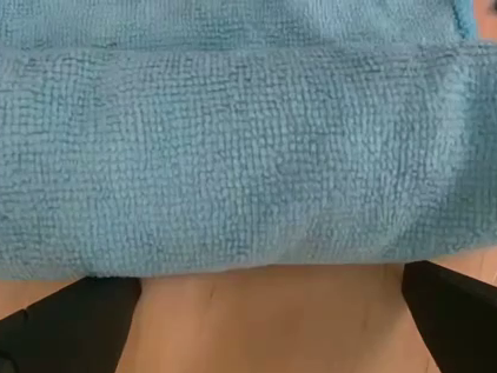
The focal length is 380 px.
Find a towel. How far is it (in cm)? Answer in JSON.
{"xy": [73, 162], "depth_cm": 7.9}
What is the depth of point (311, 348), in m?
0.10
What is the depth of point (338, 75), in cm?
8.1
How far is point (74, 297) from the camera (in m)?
0.08
